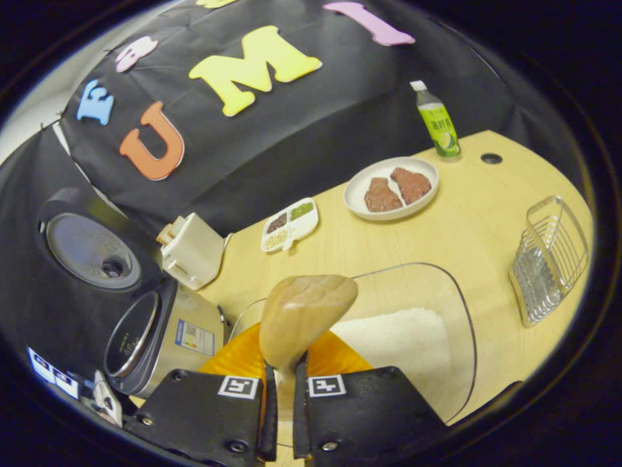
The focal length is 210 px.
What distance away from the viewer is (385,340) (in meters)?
0.206

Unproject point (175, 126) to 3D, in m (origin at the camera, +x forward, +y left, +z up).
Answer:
(0.507, 0.444, 0.432)

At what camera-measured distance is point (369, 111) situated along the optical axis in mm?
482

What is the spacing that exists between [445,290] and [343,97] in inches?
22.58

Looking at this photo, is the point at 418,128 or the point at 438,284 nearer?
the point at 438,284

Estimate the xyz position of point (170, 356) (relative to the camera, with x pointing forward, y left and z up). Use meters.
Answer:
(0.150, 0.147, -0.156)

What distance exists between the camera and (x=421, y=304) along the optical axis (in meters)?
0.221

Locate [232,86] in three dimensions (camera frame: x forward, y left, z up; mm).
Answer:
(451, 212, 522)

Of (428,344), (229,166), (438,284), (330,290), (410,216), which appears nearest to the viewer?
(330,290)

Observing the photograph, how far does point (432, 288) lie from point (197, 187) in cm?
75.5

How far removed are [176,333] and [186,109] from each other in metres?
0.725

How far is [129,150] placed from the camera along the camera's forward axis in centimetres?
52.8

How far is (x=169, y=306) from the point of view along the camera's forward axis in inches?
7.55

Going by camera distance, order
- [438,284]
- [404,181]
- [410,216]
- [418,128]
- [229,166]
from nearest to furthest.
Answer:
[438,284]
[410,216]
[404,181]
[418,128]
[229,166]

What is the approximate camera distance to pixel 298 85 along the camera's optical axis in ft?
1.487

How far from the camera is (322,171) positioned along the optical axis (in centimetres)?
61.6

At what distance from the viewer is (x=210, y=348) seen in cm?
21.0

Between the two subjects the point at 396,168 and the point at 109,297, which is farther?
the point at 396,168

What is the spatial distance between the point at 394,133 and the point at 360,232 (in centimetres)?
39.0

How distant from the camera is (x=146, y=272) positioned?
228 millimetres

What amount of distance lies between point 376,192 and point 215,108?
55.9cm

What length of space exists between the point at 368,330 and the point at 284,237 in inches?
12.84

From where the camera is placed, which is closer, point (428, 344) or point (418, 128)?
point (428, 344)
